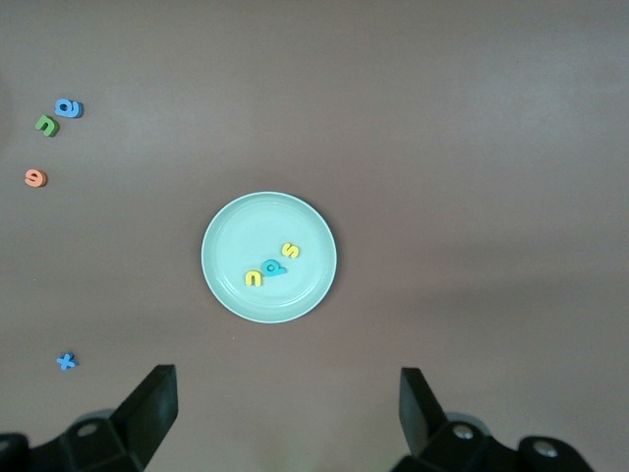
| the blue plate width estimate (mm) | 200 |
| the blue plate depth value (mm) | 574 |
